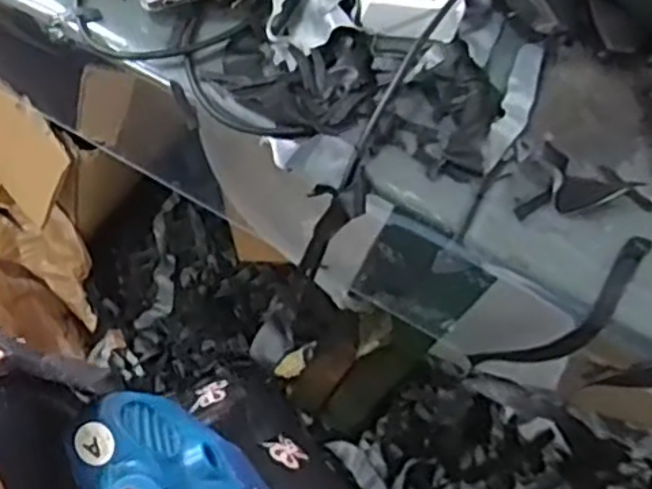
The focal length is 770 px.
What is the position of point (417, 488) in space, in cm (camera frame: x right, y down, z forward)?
(10.2, 30.2, 107.2)

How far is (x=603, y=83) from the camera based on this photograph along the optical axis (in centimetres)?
54.7

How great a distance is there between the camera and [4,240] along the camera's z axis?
1.02m

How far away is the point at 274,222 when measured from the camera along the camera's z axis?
39.42 inches

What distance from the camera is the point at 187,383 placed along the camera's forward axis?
1.08 metres

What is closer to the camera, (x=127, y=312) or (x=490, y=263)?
(x=490, y=263)

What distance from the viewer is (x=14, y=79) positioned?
2.682 feet

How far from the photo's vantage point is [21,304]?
3.397 feet

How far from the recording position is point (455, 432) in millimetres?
1101

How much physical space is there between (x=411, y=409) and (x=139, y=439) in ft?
3.02

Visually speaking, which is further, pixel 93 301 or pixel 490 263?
pixel 93 301

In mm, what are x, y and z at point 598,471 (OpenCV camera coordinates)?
(337, 288, 1160)

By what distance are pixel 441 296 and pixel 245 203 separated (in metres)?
0.44

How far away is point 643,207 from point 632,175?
21mm

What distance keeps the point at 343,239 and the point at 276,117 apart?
525 mm

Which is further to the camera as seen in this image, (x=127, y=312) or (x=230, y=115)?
(x=127, y=312)

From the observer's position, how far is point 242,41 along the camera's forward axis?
0.52m

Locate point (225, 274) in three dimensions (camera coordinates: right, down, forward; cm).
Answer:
(-14.1, 4.0, 105.0)

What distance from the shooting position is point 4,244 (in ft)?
3.36

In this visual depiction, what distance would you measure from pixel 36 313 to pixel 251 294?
0.31m
